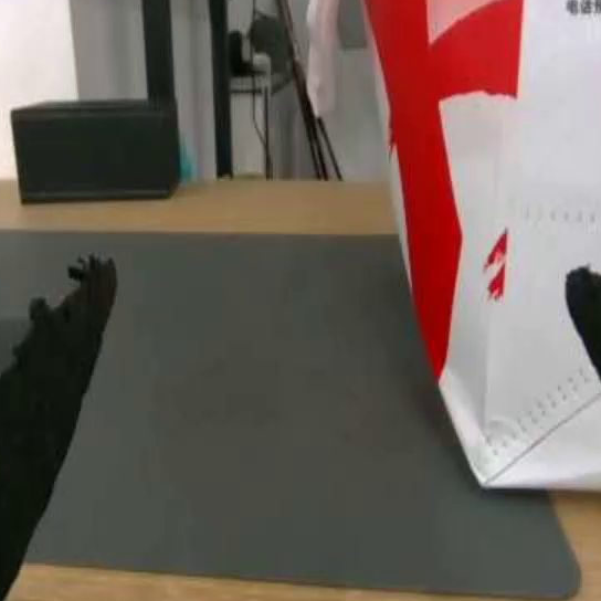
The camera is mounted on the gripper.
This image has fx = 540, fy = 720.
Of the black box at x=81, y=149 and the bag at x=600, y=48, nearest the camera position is the bag.
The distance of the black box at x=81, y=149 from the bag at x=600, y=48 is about 655 mm.
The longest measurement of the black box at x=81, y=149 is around 212 mm.
